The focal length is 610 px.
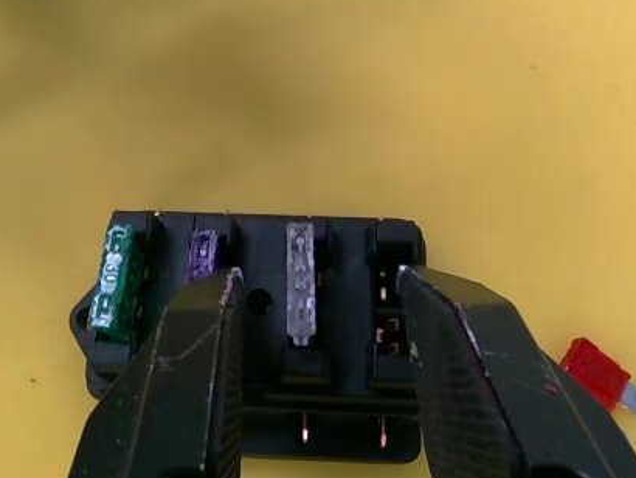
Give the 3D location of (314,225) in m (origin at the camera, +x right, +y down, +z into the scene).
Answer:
(-0.001, -0.003, 0.134)

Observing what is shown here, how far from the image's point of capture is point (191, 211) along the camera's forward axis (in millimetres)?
132

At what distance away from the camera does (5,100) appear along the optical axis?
153mm

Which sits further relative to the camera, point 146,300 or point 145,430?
point 146,300

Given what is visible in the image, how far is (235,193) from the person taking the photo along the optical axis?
0.15m

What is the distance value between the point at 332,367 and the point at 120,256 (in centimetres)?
4.7

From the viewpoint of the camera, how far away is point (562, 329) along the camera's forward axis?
139 millimetres

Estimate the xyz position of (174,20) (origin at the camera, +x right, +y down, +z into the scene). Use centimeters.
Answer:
(-3.9, -6.0, 16.6)

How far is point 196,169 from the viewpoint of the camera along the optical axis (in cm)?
15.0

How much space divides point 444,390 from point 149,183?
0.308 feet

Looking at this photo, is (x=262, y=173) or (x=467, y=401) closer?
(x=467, y=401)

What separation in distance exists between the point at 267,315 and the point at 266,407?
0.058 ft

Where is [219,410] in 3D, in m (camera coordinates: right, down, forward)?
(-0.010, 0.018, 0.065)

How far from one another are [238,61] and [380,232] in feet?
0.22

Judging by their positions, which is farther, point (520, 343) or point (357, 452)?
point (357, 452)

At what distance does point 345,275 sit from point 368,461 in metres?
0.04

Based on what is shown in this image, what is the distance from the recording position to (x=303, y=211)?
14.7 cm

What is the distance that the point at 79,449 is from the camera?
0.06 m

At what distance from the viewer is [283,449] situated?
122mm

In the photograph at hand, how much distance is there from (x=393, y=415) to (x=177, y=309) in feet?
0.20

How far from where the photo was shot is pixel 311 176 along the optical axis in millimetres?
151
